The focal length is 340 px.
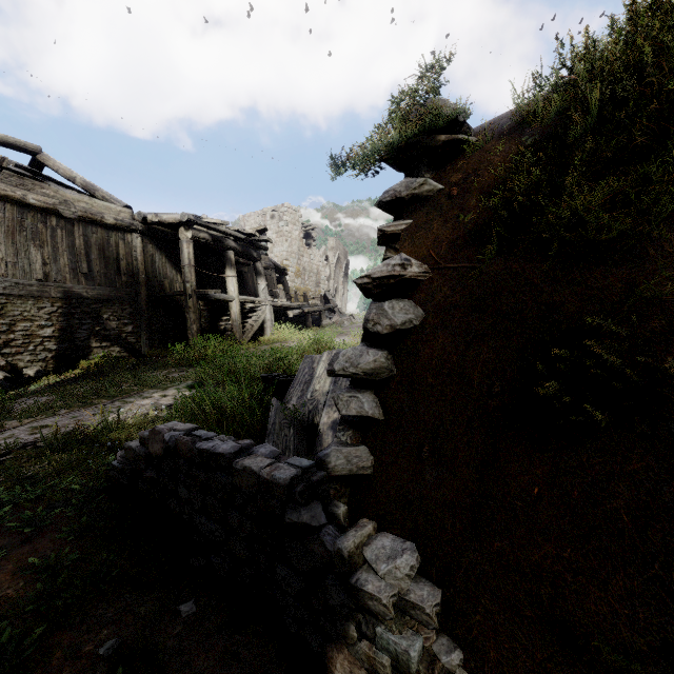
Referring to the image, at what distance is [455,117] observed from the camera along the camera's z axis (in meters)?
1.80

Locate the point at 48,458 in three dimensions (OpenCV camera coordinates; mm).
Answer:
(-3262, 1377, 3816)

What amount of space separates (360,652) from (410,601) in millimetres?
374

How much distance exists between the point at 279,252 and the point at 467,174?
2823 cm

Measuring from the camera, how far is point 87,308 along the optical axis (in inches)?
409

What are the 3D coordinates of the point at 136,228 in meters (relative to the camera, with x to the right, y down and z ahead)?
(-7.22, -3.92, 12.13)

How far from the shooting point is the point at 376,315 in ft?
6.06

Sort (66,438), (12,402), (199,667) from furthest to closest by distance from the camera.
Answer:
(12,402), (66,438), (199,667)

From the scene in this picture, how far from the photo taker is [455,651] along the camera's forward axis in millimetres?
1354

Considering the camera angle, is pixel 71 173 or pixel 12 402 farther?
pixel 71 173

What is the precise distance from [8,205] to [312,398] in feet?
33.2

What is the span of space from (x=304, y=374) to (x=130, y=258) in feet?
32.5

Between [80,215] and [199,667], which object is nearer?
[199,667]

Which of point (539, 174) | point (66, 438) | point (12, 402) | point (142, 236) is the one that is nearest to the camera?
point (539, 174)

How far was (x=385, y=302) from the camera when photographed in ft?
6.22

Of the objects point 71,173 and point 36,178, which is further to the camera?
point 71,173

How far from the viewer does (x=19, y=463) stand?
3.80 metres

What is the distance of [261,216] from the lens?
1184 inches

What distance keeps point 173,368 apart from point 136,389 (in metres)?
2.16

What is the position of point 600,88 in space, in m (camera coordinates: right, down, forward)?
(1.09, -1.02, 1.39)

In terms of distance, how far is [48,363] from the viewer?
366 inches

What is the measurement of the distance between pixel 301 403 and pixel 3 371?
27.3 ft

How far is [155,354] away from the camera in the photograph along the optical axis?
11461mm
